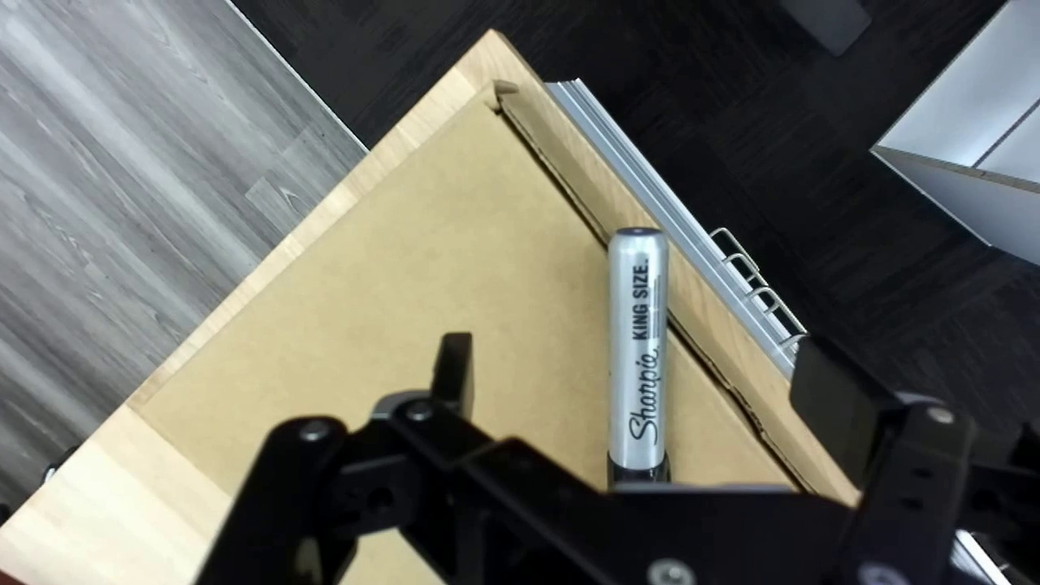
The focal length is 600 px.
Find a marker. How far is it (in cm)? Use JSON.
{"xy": [637, 350], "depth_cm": 21.6}
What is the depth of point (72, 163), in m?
1.265
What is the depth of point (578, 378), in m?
0.241
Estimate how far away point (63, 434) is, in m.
1.520
